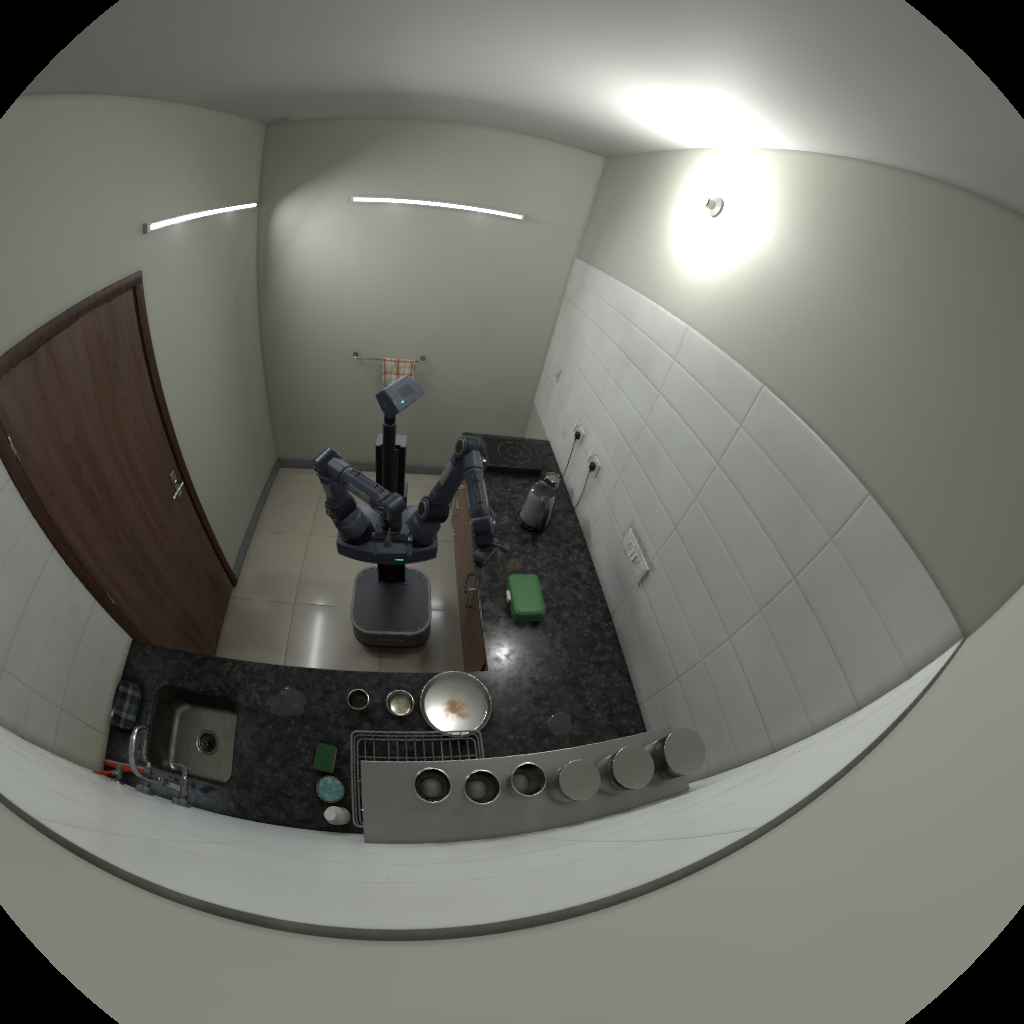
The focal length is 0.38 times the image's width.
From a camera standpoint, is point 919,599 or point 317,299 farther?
point 317,299

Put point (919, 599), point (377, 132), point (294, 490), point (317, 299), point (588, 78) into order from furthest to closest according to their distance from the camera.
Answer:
point (294, 490), point (317, 299), point (377, 132), point (588, 78), point (919, 599)

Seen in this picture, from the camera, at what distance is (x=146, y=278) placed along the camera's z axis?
869 mm

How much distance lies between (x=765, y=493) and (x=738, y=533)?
15.3 cm

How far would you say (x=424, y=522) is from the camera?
1.626 meters

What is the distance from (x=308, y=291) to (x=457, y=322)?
3.555 feet

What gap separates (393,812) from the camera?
2.004 ft

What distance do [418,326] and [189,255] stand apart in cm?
161.3

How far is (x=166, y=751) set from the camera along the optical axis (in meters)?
0.880

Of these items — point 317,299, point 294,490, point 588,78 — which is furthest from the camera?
point 294,490

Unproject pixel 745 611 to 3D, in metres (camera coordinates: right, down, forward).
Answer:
(0.669, 0.285, 0.952)

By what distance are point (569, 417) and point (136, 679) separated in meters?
2.611

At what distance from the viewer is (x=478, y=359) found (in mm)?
2711

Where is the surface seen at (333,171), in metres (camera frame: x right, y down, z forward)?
(-1.089, -2.077, 1.545)

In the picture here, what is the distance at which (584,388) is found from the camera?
2.108 m

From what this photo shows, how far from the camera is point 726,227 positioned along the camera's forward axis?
0.945m

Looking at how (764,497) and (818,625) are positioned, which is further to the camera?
(764,497)

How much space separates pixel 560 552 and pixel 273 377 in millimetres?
2469

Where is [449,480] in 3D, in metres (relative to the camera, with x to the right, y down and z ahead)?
(-0.243, -0.123, 1.499)

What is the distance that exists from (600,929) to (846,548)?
917 mm

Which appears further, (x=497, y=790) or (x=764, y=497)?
(x=764, y=497)

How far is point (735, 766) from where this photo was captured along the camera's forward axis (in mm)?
856

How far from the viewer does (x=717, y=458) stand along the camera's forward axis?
3.629 ft
